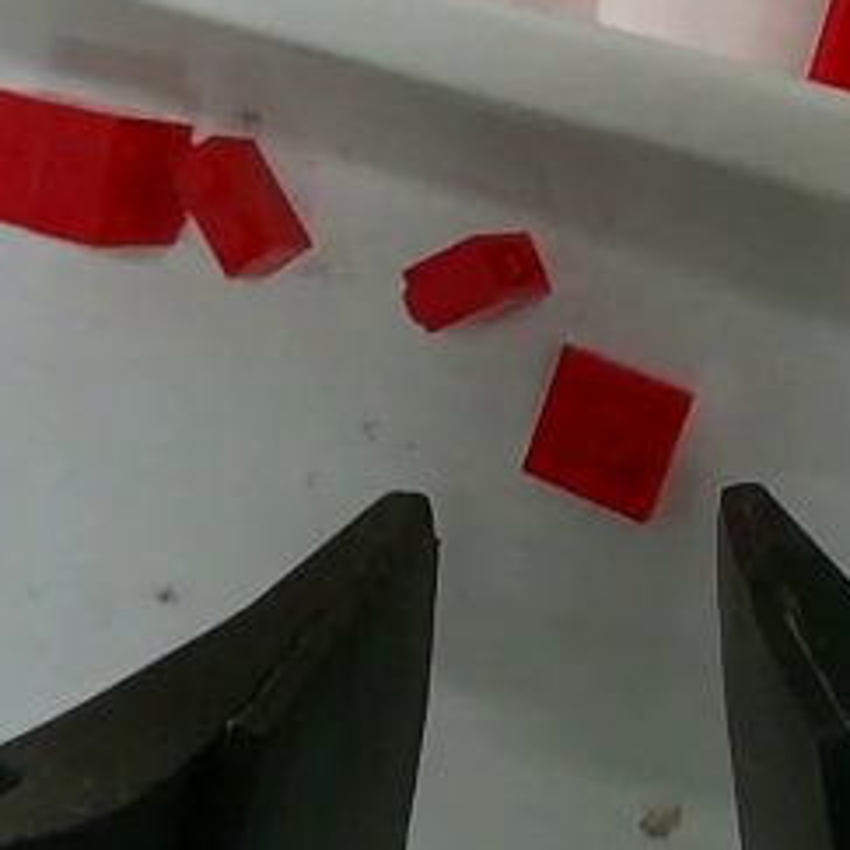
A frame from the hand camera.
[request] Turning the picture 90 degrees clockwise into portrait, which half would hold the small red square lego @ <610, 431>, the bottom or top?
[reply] bottom
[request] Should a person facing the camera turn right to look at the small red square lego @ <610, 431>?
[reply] no
